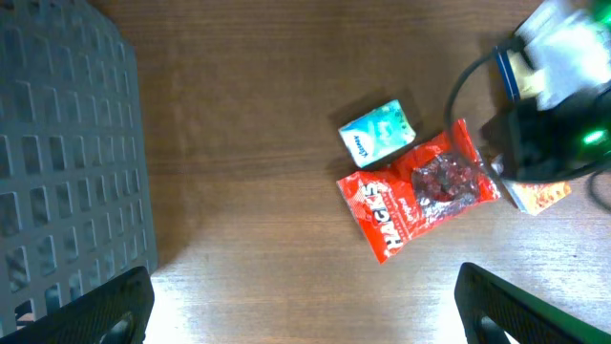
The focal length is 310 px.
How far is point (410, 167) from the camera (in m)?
0.370
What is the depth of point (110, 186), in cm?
29.8
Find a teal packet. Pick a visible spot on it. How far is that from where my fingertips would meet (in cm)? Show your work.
Where the fingertips would meet: at (303, 282), depth ≈ 9.5 cm
Teal packet: at (378, 134), depth ≈ 35.7 cm
Forward = object depth - fingertip depth = 35.7 - 9.5 = 26.2 cm
Right of the fingertips ≈ 8.4 cm
Down from the fingertips ≈ -7.8 cm
Straight-line distance = √(forward² + right² + down²) = √(26.2² + 8.4² + (-7.8)²) = 28.6 cm
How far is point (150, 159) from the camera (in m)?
0.399
